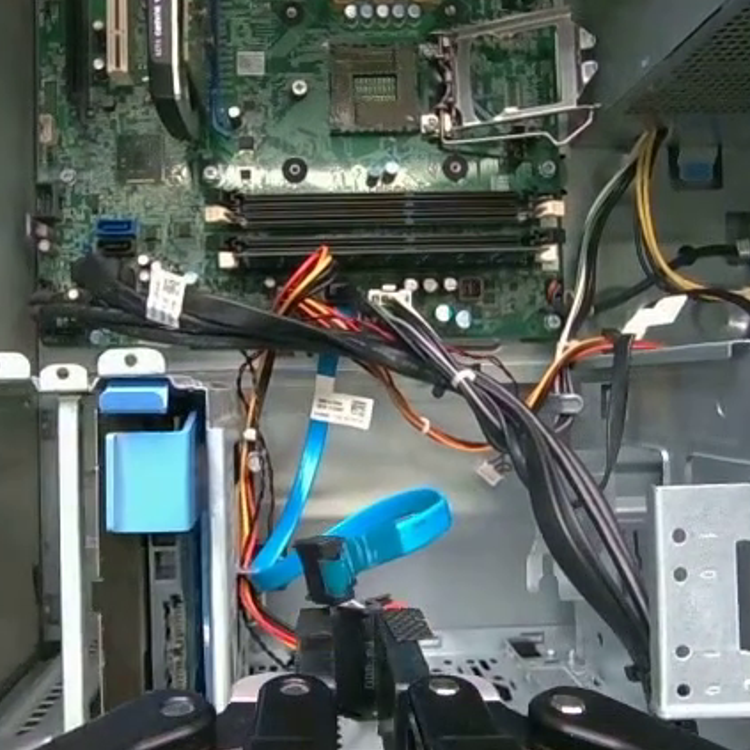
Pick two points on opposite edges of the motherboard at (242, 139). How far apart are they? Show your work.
Physical size: about 23.7 cm
Edge pixels: (38, 139), (550, 139)
Apparent size = 550 - 38 = 512 px
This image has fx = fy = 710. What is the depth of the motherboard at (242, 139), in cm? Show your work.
Distance = focal length * physical size / apparent size = 710 * 23.7 / 512 = 32.9 cm
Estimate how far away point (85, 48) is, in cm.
32.2
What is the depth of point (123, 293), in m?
0.259
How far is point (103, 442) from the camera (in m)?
0.186
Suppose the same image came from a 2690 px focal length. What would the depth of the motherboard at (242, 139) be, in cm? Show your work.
Distance = focal length * physical size / apparent size = 2690 * 23.7 / 512 = 124.5 cm
